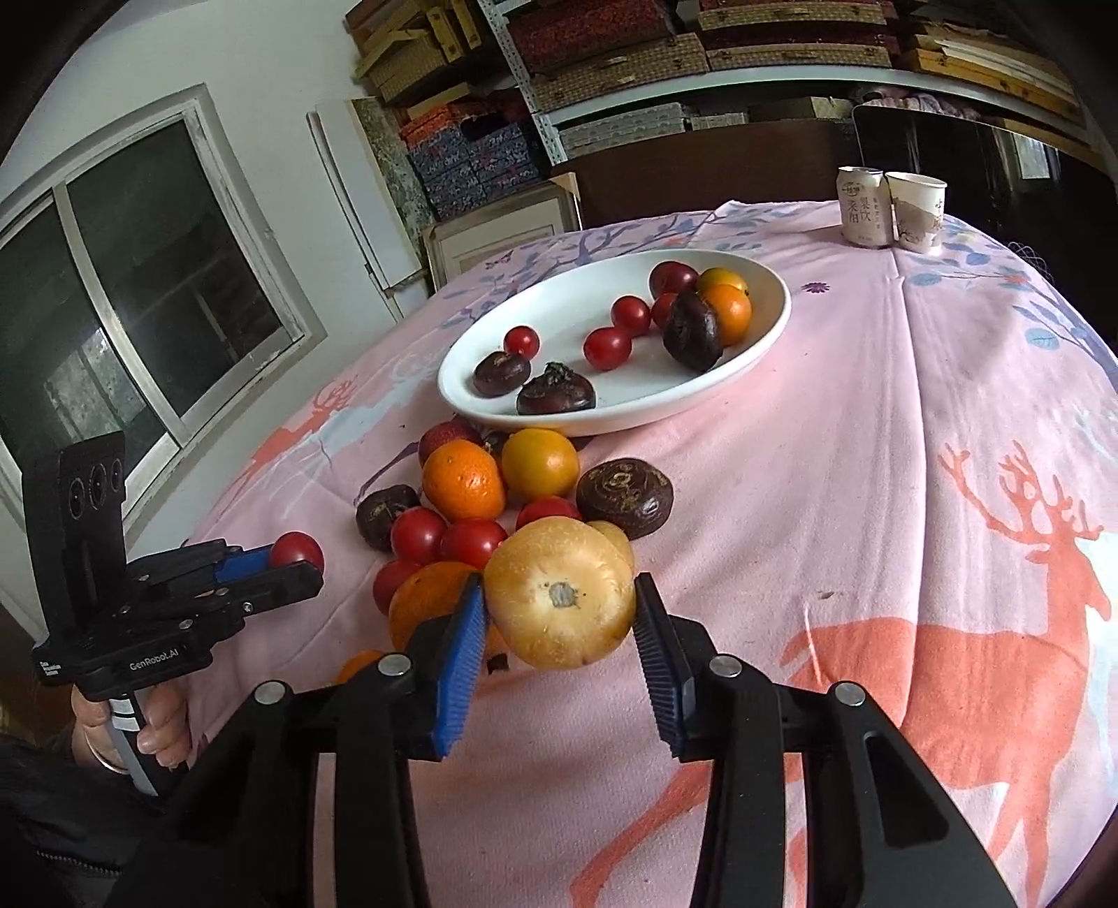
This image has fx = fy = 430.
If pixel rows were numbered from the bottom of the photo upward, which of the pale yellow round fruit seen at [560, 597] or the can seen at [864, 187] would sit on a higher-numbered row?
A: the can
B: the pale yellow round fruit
A
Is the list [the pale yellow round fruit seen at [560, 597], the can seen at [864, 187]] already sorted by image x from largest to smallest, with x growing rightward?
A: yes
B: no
B
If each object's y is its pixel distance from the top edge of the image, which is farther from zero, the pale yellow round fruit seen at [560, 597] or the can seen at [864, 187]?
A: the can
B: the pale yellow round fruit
B
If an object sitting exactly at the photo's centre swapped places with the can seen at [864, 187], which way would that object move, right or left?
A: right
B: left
A
